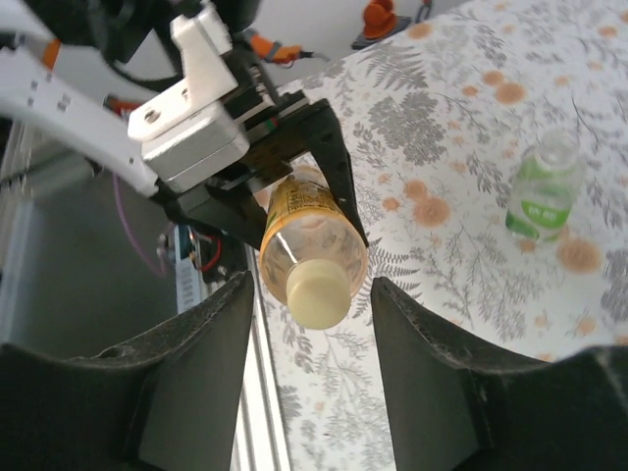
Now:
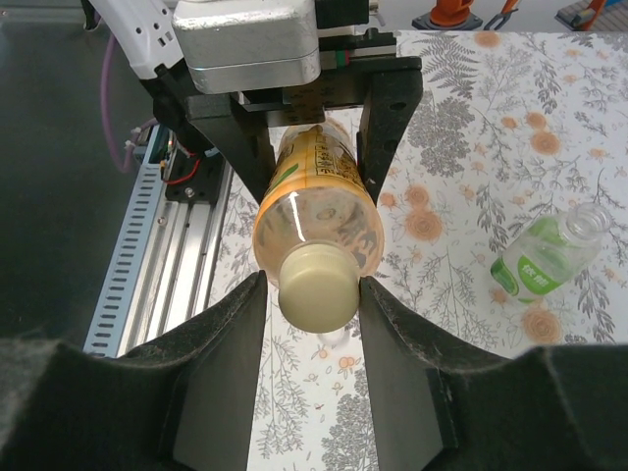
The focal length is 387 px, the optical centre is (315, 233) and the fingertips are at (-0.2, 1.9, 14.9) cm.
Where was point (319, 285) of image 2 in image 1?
[312, 290]
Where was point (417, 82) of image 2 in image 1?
[329, 115]
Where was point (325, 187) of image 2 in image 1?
[295, 219]
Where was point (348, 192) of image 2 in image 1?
[316, 216]
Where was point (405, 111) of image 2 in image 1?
[335, 138]
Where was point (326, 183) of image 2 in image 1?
[296, 217]
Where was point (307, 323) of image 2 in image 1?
[314, 322]
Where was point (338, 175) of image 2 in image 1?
[305, 206]
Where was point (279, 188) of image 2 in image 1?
[266, 235]
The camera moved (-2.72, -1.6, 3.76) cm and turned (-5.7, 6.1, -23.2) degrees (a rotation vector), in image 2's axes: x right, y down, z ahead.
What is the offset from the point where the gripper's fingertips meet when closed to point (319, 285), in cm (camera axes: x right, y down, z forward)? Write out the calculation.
In image 1: (312, 290)
Lens distortion: small
Corrected for the turn = (312, 290) rotated by (5.7, -6.1, 23.2) degrees = (257, 238)
Disparity in x = 257 − 319 = -62 px
Pixels from centre = 257 − 315 = -58 px
Depth = (focal length × move right − pixels from centre × move ahead) / disparity = (387 × (-2.72) − (-58) × 3.76) / (-62) = (-1052.64 − (-218.08)) / (-62) = -834.56 / (-62) = 13.5 cm
Right of the camera = (x − centre x) × depth / focal length = (319 − 315) × 13.5 / 387 = 0.1 cm
Down from the camera = (y − centre y) × depth / focal length = (285 − 233) × 13.5 / 387 = 1.8 cm
From the fingertips = (right, down, depth) − fingertips = (0.1, 1.8, 13.5) − (-0.2, 1.9, 14.9) = (0.3, -0.1, -1.4) cm
Between the fingers? maybe
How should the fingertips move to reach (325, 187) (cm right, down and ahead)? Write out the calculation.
In image 1: (295, 219)
Lens distortion: small
Corrected for the turn = (295, 219) rotated by (5.7, -6.1, 23.2) degrees = (269, 166)
Disparity in x = 269 − 325 = -56 px
Pixels from centre = 269 − 315 = -46 px
Depth = (focal length × move right − pixels from centre × move ahead) / disparity = (387 × (-2.72) − (-46) × 3.76) / (-56) = (-1052.64 − (-172.96)) / (-56) = -879.68 / (-56) = 15.7 cm
Right of the camera = (x − centre x) × depth / focal length = (325 − 315) × 15.7 / 387 = 0.4 cm
Down from the camera = (y − centre y) × depth / focal length = (187 − 233) × 15.7 / 387 = -1.9 cm
From the fingertips = (right, down, depth) − fingertips = (0.4, -1.9, 15.7) − (-0.2, 1.9, 14.9) = (0.6, -3.8, 0.8) cm
Between the fingers? no
